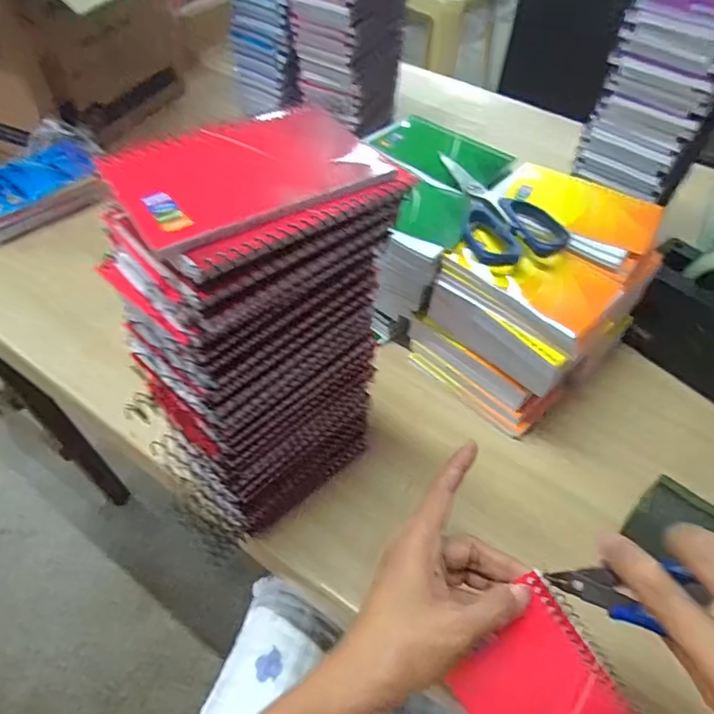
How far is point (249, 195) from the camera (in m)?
0.276
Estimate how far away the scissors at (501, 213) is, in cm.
49.3
